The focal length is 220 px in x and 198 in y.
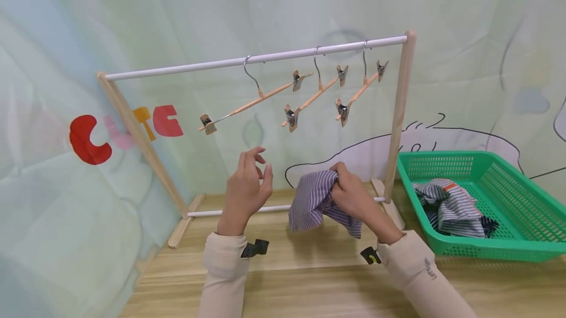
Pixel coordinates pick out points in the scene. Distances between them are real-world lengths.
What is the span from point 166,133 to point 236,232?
425 millimetres

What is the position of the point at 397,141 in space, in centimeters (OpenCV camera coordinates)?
(24.3, -4.5, 49.6)

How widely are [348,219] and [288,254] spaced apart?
0.18 metres

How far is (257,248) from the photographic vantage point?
37.1 centimetres

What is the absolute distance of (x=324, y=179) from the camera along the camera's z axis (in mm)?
424

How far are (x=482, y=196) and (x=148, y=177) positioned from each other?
2.877ft

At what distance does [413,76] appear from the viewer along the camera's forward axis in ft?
1.79

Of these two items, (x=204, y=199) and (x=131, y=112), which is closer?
(x=131, y=112)

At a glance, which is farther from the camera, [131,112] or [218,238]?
[131,112]

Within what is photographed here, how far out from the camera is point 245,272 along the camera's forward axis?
347 millimetres

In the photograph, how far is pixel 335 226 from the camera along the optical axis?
1.843ft

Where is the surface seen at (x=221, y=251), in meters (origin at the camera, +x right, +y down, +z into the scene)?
(-0.106, 0.156, 0.329)

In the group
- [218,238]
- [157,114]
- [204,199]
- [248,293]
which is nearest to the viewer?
[218,238]

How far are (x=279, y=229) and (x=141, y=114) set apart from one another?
47.5cm

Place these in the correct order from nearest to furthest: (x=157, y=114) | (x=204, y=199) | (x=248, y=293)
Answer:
(x=248, y=293), (x=157, y=114), (x=204, y=199)

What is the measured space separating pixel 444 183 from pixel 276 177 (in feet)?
1.48

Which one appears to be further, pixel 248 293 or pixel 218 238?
pixel 248 293

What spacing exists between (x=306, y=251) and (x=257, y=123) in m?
0.39

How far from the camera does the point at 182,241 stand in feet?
1.87

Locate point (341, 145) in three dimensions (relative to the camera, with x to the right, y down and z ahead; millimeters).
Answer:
(146, -44, 634)

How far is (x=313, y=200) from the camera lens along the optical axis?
0.42 m

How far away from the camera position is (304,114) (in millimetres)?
597

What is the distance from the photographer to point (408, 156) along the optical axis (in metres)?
0.66
